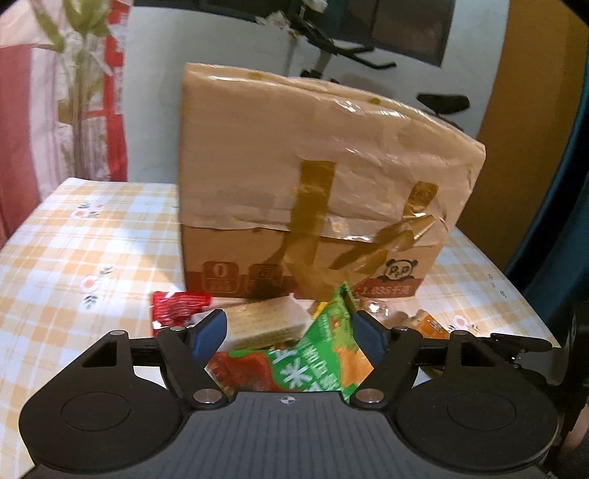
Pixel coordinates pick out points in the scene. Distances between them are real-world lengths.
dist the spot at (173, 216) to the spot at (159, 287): 0.15 m
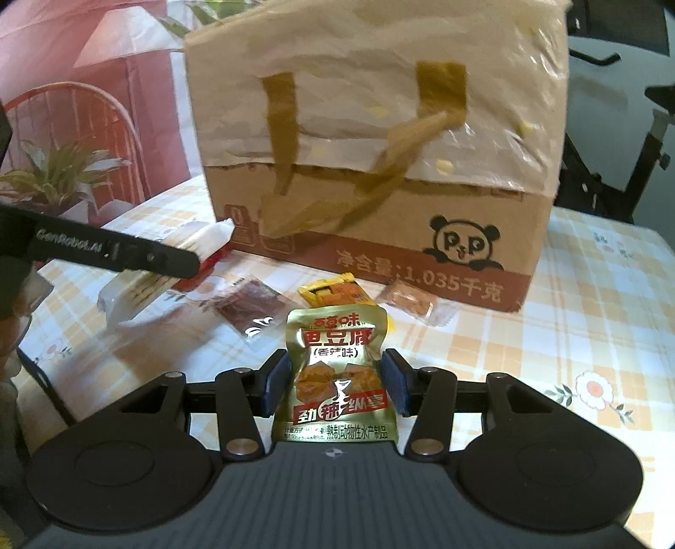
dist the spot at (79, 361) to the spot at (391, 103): 0.30 m
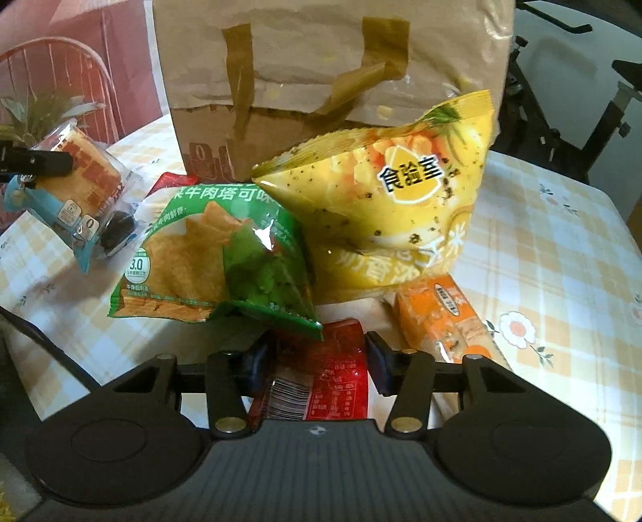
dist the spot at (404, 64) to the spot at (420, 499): 0.19 m
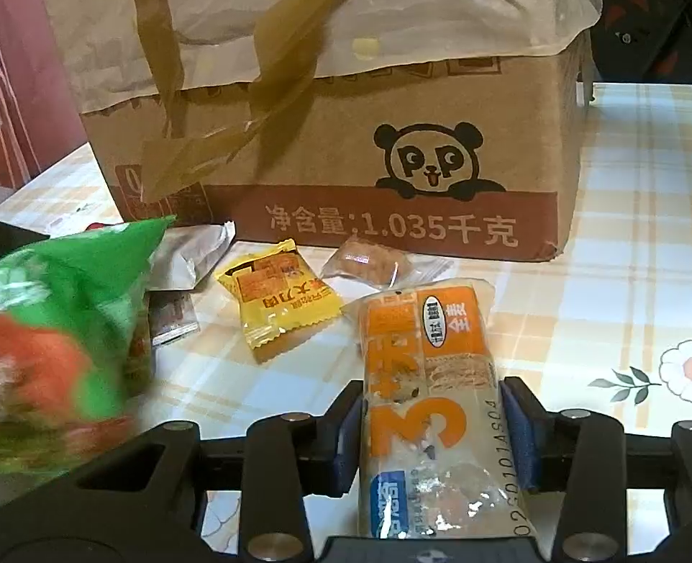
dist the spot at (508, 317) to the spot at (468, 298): 0.05 m
